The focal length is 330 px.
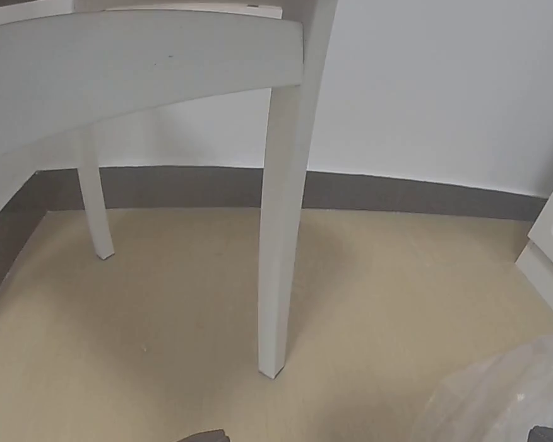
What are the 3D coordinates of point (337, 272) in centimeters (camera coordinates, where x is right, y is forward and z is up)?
(10.8, 57.7, -9.3)

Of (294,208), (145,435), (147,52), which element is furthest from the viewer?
(145,435)

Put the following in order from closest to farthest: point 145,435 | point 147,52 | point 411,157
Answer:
point 147,52 → point 145,435 → point 411,157

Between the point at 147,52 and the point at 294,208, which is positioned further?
the point at 294,208

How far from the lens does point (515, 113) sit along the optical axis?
63.8 cm

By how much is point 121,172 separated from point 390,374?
0.62 metres

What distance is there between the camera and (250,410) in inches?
14.18

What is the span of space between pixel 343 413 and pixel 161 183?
0.55m

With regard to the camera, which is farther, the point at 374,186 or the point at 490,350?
the point at 374,186

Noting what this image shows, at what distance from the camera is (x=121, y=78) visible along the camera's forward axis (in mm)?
120

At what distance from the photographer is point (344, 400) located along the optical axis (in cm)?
37.0

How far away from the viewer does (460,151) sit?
696mm

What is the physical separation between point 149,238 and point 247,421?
0.40 meters

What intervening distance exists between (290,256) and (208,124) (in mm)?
424

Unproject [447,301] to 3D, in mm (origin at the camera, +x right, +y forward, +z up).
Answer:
(310, 526, -145)

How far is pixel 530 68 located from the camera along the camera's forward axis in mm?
572

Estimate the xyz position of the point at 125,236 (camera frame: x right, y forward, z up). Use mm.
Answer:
(-290, 628, -24)

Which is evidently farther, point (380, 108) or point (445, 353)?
point (380, 108)

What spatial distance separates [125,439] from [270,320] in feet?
0.74

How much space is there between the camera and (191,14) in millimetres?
131

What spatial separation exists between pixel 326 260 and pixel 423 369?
269mm

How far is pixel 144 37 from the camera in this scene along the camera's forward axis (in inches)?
4.65

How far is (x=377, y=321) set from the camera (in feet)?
1.59
